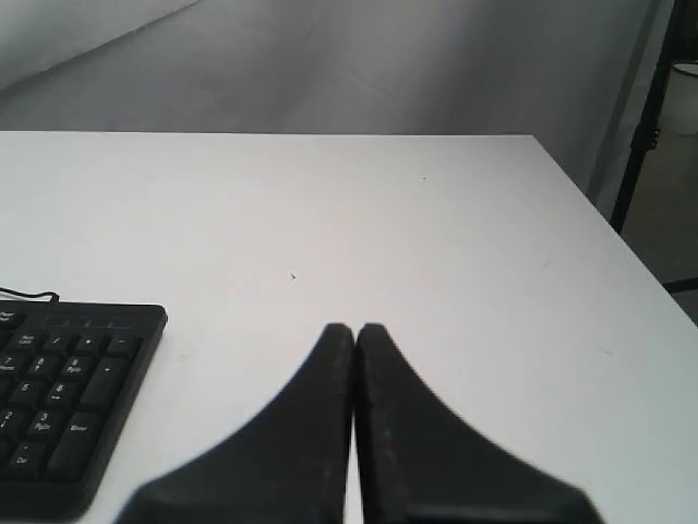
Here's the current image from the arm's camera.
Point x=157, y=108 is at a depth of 89.3 centimetres.
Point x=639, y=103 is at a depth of 95.3 centimetres.
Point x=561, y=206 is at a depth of 57.8 centimetres.
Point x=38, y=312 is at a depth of 37.9 centimetres.
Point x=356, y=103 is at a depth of 92.5 centimetres.
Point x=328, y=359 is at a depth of 9.6 centimetres.
